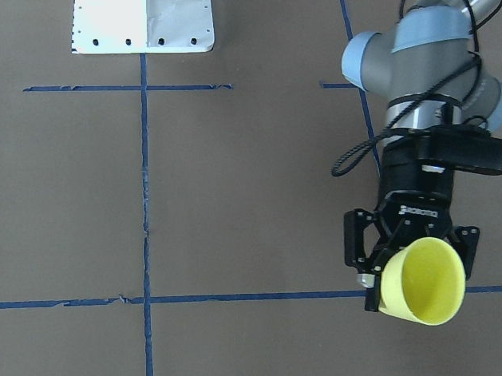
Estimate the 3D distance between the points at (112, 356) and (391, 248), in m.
0.424
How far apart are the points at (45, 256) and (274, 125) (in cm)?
45.4
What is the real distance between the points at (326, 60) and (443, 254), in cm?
61.2
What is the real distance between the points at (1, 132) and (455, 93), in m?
0.705
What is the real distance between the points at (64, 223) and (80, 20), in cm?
41.4
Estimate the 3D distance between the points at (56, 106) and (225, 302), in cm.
45.8
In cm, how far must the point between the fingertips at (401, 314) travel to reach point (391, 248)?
7.2
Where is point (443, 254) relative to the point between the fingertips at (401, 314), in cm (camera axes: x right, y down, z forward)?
3.1, -6.5, -2.8
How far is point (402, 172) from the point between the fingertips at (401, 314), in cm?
14.9
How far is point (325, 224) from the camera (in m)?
0.901
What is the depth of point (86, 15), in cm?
104.0
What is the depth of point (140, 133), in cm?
95.8
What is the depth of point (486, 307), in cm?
85.1
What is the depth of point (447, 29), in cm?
57.6
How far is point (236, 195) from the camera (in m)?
0.917
